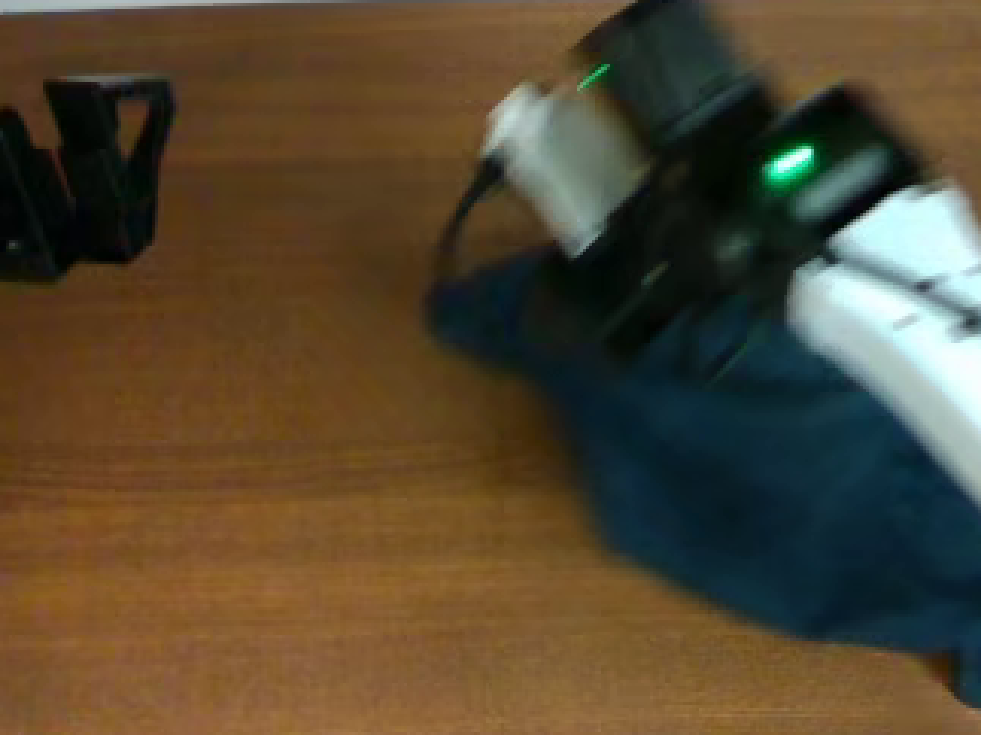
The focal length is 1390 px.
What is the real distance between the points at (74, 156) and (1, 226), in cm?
3.7
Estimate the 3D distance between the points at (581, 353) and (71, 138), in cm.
24.6
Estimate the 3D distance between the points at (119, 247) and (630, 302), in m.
0.231
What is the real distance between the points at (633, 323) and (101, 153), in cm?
26.0
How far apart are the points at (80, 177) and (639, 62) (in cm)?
21.7
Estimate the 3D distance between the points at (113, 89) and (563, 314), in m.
0.220
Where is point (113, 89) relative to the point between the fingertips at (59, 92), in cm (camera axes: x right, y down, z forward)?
5.1, 1.4, -6.8
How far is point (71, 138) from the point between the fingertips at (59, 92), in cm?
9.3
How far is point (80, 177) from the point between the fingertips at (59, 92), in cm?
9.8
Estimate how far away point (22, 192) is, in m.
0.489
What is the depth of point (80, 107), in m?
0.495
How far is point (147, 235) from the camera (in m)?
0.527
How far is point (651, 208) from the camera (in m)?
0.630
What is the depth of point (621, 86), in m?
0.587
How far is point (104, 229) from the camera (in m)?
0.518
